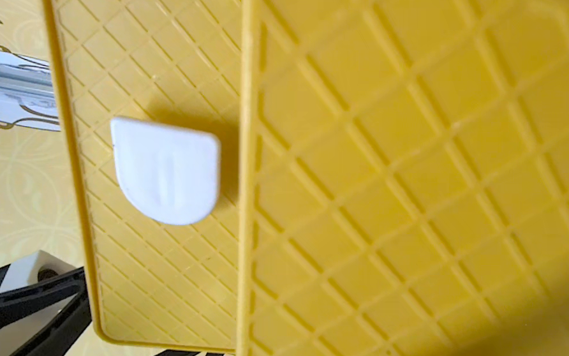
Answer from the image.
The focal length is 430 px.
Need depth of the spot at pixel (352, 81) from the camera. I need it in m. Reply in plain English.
Measured from the camera, the spot at pixel (352, 81) is 0.056 metres away.

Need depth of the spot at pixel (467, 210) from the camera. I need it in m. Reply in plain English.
Measured from the camera, the spot at pixel (467, 210) is 0.063 metres away.

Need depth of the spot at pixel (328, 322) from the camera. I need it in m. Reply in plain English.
Measured from the camera, the spot at pixel (328, 322) is 0.078 metres away.

